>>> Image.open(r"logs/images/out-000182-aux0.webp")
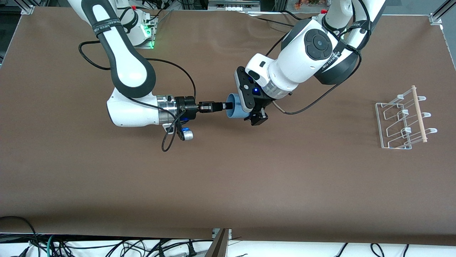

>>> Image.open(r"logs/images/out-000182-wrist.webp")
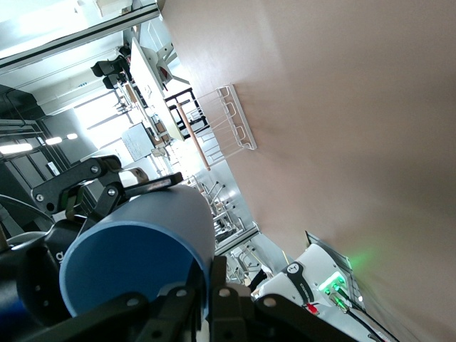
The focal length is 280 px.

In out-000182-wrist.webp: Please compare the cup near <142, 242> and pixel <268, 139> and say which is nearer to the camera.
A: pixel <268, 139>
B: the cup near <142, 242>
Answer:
B
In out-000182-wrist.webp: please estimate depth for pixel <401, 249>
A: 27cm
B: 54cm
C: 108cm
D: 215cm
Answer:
B
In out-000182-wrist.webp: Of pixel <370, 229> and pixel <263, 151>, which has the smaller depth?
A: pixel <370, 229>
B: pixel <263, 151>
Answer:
A
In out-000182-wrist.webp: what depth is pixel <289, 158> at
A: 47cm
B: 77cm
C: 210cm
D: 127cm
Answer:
B
